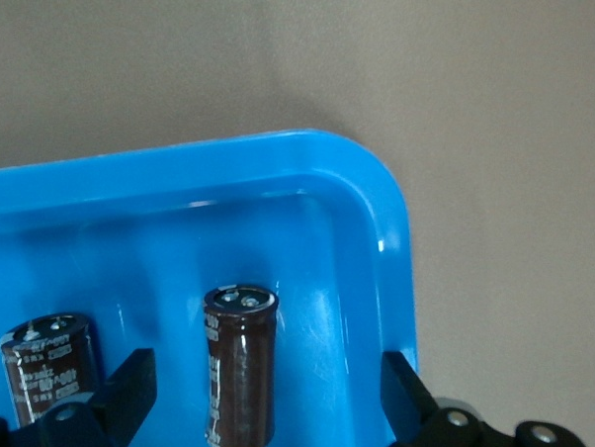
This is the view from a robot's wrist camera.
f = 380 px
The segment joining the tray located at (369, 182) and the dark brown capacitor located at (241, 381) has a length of 85 mm.
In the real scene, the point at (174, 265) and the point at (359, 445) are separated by 120 mm, point to point.
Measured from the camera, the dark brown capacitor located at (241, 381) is 140 mm away.
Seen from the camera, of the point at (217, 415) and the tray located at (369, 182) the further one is the point at (217, 415).
